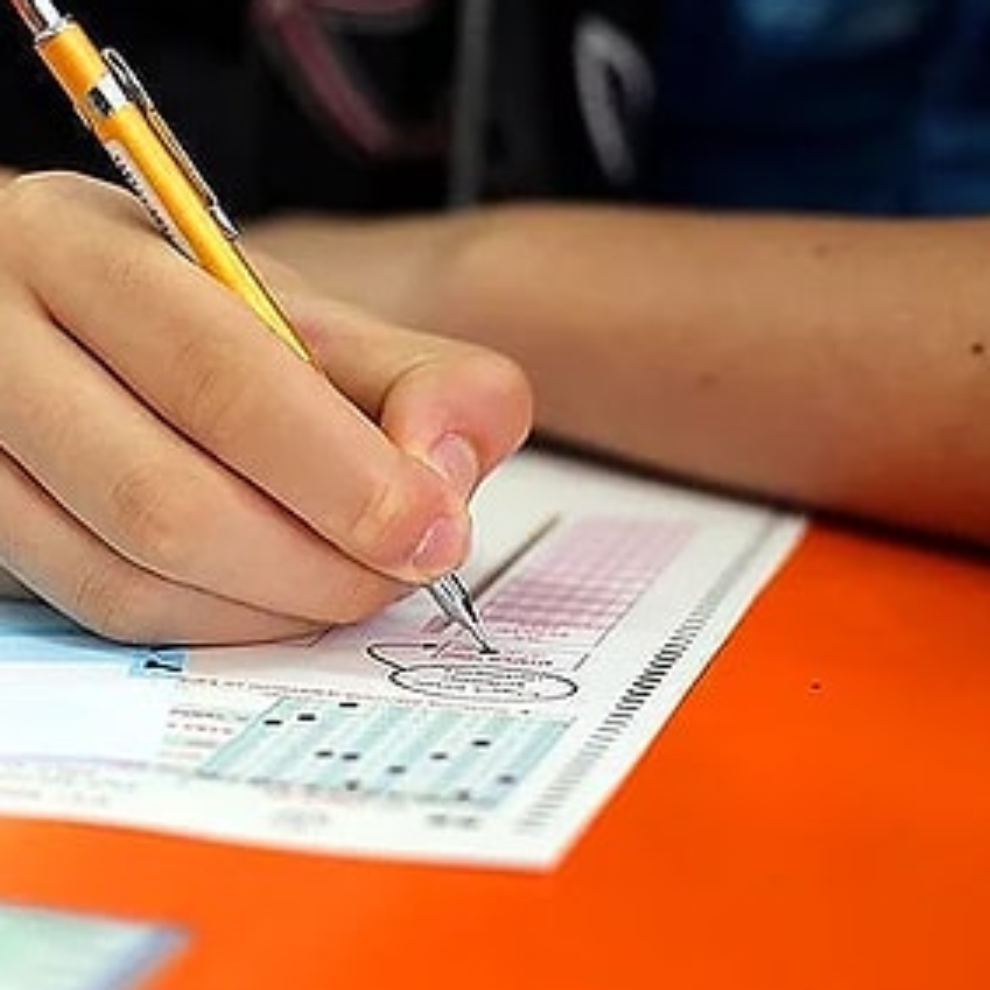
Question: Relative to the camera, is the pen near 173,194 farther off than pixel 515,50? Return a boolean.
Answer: false

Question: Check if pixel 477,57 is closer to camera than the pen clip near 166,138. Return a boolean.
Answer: false

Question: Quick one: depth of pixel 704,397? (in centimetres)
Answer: 79.2 cm

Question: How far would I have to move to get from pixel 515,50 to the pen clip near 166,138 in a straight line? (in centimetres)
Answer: 31.5 cm

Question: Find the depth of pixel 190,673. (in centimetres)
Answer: 67.8 cm

